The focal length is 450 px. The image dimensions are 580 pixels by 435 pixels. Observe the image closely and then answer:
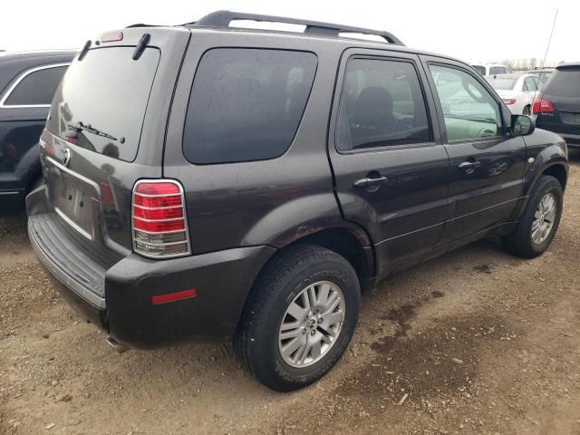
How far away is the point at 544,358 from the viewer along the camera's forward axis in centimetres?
273

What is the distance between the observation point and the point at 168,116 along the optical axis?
1833 mm

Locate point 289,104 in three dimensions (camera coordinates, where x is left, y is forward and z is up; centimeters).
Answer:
(0, 218, 55)

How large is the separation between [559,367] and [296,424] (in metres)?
1.62

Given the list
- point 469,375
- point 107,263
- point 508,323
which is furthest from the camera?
point 508,323

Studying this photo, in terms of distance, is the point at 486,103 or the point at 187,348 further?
the point at 486,103

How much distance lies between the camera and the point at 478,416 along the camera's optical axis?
229cm

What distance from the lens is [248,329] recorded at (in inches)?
85.7

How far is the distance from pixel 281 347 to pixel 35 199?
178cm

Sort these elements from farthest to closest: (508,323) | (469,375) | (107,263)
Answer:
(508,323) > (469,375) > (107,263)

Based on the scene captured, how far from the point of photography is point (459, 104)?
11.0ft

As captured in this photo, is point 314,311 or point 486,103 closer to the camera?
point 314,311

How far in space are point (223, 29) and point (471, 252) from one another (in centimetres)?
321

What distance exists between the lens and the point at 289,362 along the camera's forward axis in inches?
92.7

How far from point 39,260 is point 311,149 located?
1.58 m

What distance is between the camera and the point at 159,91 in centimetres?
185

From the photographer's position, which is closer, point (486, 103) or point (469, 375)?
point (469, 375)

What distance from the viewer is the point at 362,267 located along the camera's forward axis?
2.71 metres

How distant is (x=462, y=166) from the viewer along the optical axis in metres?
3.03

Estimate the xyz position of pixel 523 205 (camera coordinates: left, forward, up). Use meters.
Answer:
(-1.97, 3.79, 0.10)

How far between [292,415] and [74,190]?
159 centimetres

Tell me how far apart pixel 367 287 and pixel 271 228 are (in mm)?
990

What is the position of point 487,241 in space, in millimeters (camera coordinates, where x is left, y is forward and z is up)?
(-1975, 4500, -241)
